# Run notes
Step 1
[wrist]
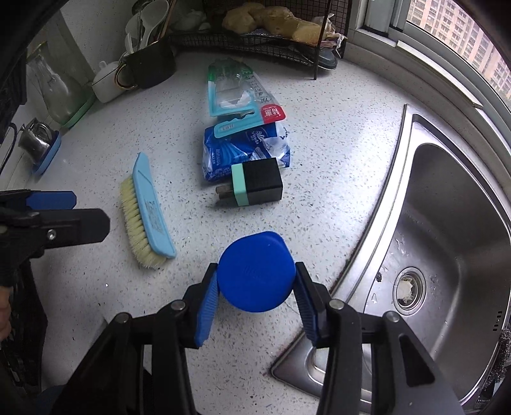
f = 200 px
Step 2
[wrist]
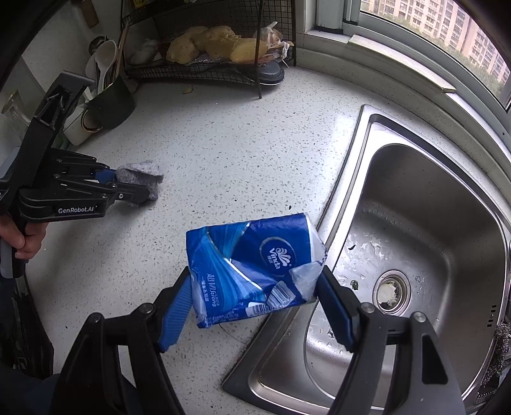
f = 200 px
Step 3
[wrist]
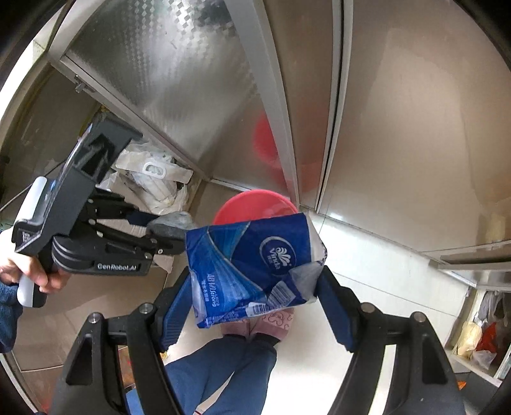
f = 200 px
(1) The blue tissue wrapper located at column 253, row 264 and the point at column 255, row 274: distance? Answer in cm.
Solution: It comes to 0.6 cm.
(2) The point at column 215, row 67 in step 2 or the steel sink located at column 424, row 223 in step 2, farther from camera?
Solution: The more distant is the steel sink located at column 424, row 223 in step 2.
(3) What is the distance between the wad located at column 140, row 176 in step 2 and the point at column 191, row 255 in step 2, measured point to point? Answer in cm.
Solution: Looks like 13.9 cm.
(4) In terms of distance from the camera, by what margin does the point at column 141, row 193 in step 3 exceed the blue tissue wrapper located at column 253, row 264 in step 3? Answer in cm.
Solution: About 41.9 cm.
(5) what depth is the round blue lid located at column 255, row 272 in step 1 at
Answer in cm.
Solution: Depth: 10.5 cm.
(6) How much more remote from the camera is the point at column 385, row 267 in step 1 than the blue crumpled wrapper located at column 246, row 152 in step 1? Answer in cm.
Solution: 15.8 cm farther.
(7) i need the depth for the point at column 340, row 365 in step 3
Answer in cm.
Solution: Around 55.8 cm.
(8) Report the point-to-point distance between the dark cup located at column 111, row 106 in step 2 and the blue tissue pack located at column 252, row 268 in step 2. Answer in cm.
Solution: About 38.7 cm apart.
